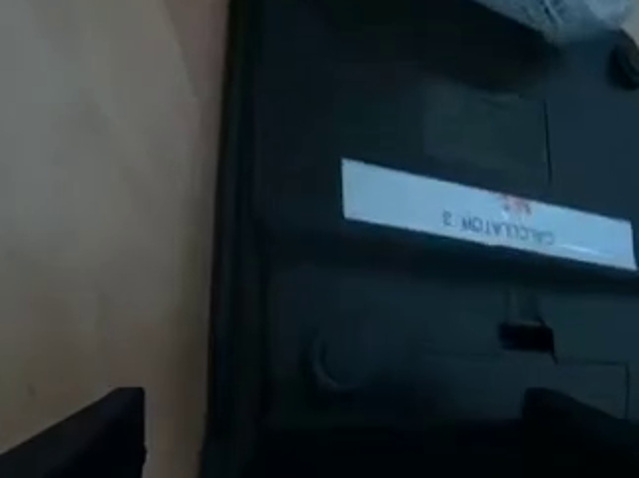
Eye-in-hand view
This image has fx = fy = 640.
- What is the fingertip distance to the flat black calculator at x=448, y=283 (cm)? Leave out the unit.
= 3.3
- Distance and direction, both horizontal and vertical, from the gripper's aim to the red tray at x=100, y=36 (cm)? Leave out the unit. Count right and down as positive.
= not in view
